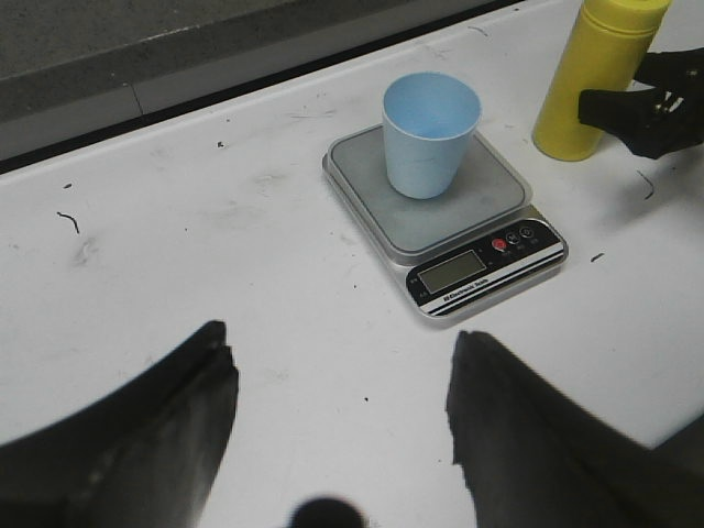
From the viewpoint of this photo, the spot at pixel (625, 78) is 46.2cm away.
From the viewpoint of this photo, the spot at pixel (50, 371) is 40.8cm away.
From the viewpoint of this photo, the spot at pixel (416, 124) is 46.2cm away.
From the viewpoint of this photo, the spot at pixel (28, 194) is 51.0cm away.
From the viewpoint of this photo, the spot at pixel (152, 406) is 8.0cm away.
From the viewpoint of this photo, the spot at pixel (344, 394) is 40.0cm away.
